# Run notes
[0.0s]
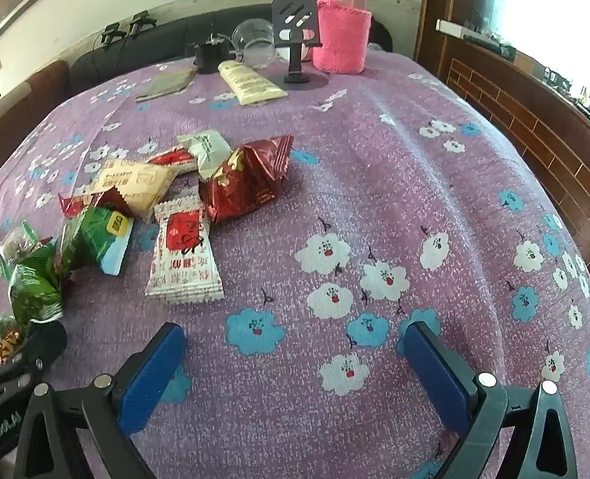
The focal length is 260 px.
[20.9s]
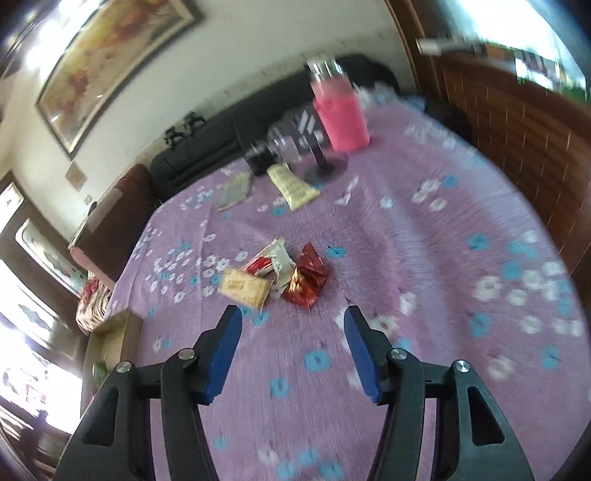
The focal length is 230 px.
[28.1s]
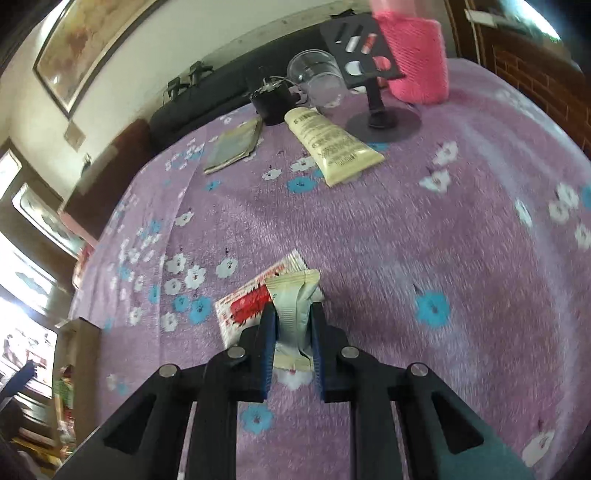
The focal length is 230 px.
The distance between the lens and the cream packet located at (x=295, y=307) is 11.0 cm.
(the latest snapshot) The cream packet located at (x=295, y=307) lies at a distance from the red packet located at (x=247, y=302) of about 3.9 cm.
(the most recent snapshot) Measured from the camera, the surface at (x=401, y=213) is 13.4 cm away.
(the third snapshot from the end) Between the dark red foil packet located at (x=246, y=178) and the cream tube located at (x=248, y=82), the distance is 18.5 cm.
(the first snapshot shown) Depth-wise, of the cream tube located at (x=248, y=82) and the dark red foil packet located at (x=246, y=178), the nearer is the dark red foil packet.
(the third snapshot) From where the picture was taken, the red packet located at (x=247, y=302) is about 13.4 cm away.
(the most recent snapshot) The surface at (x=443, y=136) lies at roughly 15.3 cm from the camera.
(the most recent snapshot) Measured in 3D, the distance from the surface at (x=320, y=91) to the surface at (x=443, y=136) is 18.7 cm.
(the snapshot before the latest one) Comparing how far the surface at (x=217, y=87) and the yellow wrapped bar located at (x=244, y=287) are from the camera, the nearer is the yellow wrapped bar located at (x=244, y=287).
